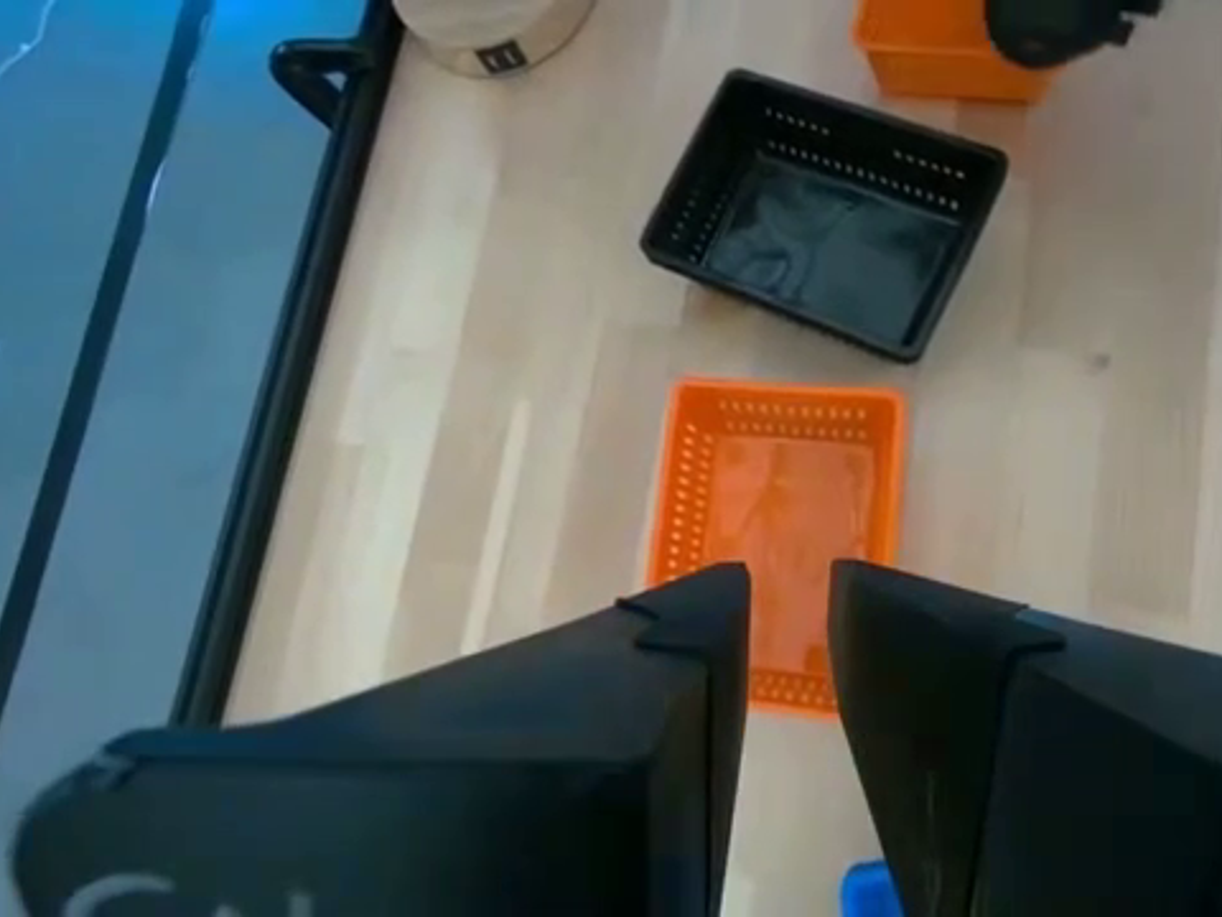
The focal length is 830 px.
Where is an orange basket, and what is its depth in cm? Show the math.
Pixel: (782, 462)
Endpoints: (655, 525), (892, 558)
Apparent size = sqrt((892 - 655)^2 + (558 - 525)^2) = 239 px
Actual size ≈ 12.5 cm
Depth = focal length * actual size / apparent size = 830 * 12.5 / 239 = 43.4 cm
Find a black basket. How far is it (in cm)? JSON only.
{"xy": [826, 202], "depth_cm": 47.9}
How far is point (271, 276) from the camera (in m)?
1.720
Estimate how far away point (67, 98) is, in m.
1.988
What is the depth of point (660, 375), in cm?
49.9
